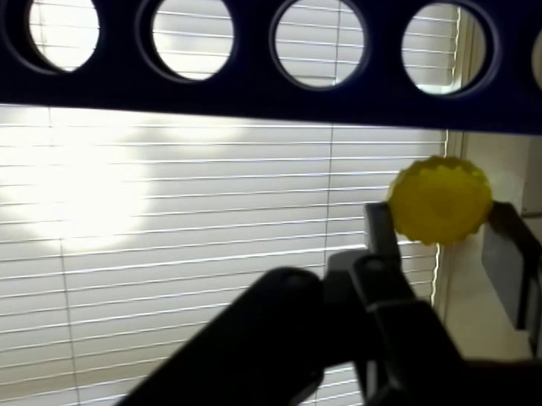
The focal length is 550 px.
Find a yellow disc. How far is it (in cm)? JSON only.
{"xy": [440, 200], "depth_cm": 16.8}
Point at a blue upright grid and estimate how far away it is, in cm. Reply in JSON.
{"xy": [324, 109], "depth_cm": 15.1}
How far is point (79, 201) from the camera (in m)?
0.613
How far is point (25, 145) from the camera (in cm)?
58.0
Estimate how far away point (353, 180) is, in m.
0.738
